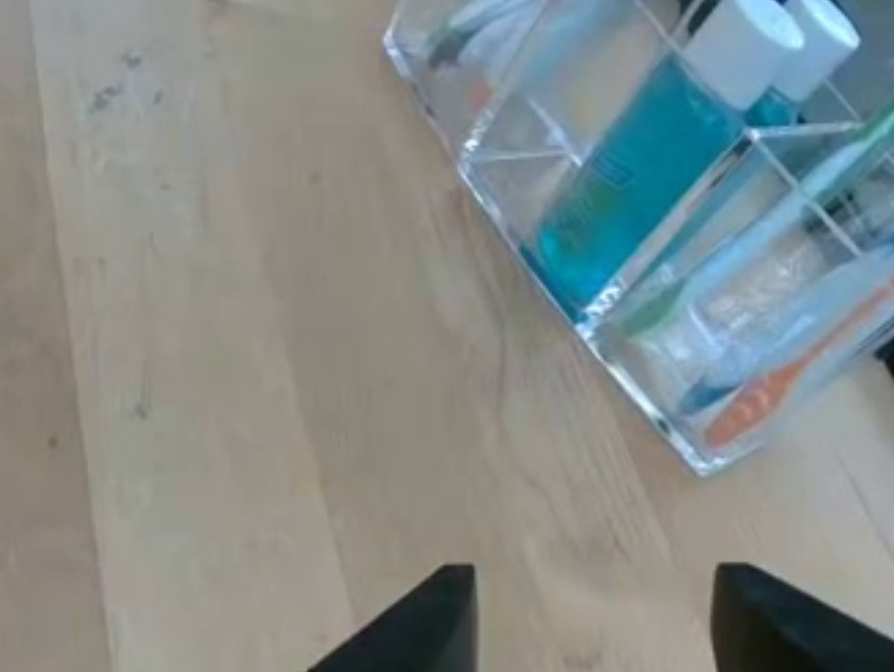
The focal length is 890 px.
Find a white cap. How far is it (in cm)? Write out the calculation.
Position in the image: (744, 42)
Endpoints: (710, 86), (778, 3)
Size in pixels = sqrt((778 - 710)**2 + (86 - 3)**2) = 107 px
Physical size ~ 2.5 cm
Depth = focal length * physical size / size in pixels = 890 * 2.5 / 107 = 20.8 cm
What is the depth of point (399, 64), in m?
0.295
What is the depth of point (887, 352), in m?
0.358
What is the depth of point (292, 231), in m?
0.233
